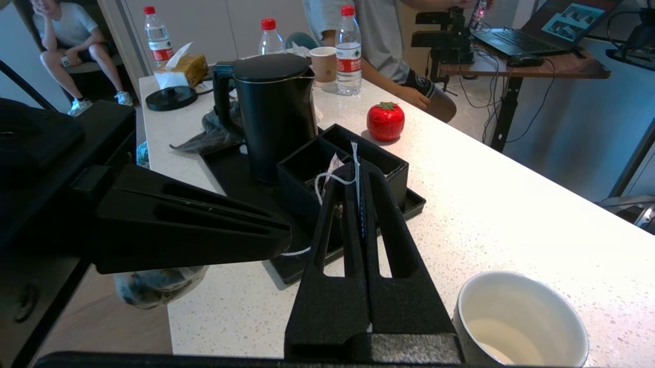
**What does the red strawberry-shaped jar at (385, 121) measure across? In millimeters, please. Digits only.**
72

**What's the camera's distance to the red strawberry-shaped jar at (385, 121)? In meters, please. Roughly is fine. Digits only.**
0.63

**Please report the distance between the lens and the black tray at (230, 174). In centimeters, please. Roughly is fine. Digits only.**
61

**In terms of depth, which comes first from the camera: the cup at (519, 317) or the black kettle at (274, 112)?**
cup

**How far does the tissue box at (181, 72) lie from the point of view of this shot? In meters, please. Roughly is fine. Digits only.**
0.92

